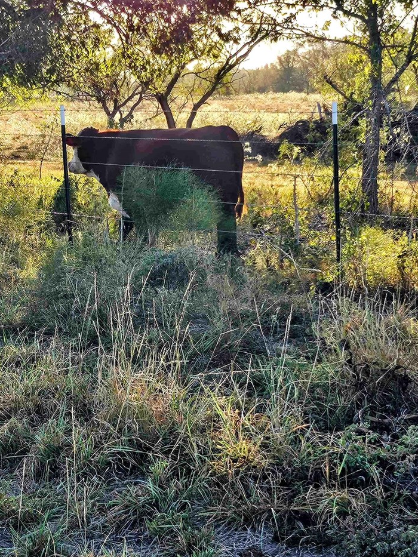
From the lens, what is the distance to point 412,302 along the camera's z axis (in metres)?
6.27

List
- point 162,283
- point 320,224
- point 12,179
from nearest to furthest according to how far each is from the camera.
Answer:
point 162,283
point 320,224
point 12,179

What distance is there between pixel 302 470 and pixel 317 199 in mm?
6013

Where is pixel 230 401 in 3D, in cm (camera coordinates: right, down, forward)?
(12, 70, 420)

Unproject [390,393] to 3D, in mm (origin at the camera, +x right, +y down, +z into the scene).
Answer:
(1100, 694, 4430)

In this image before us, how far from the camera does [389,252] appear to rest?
21.7 ft

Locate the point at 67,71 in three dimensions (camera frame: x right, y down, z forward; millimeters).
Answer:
(-2375, -3456, 12534)

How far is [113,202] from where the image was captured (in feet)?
29.1

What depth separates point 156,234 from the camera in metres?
8.13

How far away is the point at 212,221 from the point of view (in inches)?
330

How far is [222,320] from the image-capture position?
18.0 ft

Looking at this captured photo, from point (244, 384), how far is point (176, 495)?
1.25 metres

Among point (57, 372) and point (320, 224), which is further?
point (320, 224)

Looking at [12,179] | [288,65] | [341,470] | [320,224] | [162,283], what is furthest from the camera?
[288,65]

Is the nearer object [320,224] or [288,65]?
[320,224]

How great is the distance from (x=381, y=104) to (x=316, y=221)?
1.61 meters

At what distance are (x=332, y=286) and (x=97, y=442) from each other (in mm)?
2970

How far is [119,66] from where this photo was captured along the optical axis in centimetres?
1287

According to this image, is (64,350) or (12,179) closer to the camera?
(64,350)

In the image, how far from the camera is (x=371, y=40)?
8.99m

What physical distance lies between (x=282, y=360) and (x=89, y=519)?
1488 mm

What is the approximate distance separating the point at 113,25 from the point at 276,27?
11.1ft

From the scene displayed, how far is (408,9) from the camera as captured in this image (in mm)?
8735
